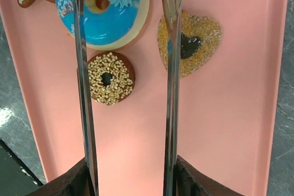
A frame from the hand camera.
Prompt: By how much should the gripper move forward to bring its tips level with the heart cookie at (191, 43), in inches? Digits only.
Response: 3.4

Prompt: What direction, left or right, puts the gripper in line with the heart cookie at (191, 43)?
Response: right

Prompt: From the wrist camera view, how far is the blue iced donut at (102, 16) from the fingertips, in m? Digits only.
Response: 0.103

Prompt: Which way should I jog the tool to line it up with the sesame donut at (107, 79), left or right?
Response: left

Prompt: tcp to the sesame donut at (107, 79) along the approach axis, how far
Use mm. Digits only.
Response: 76

